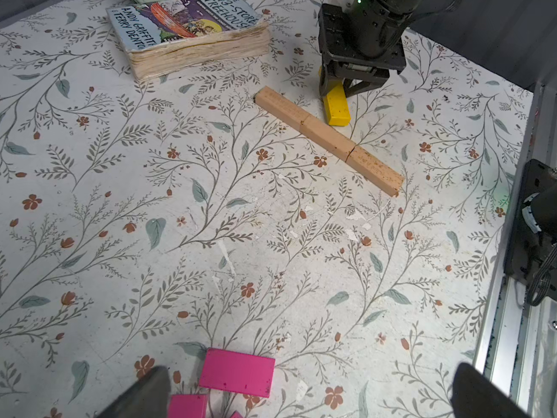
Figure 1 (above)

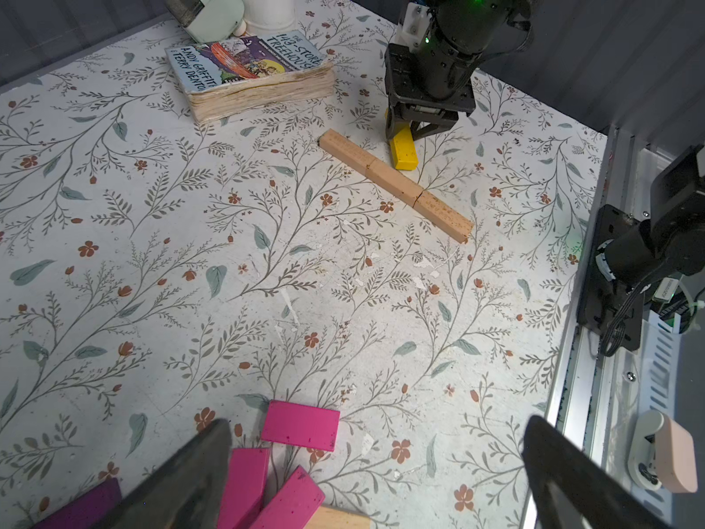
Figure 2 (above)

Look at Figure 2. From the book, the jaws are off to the right as seen in the photo.
